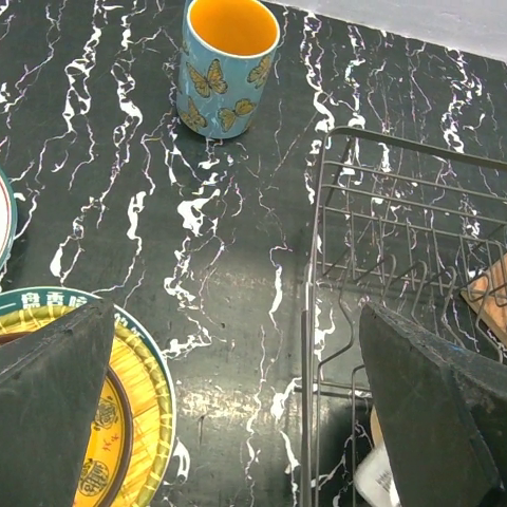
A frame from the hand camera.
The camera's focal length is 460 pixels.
Query: If the camera wanted to lean toward the dish rack seen at (x=426, y=208), which way would it lean, right or left?
Result: right
Query: If the camera pans left, will the dish rack seen at (x=426, y=208) drift toward the middle of the frame?
Result: no
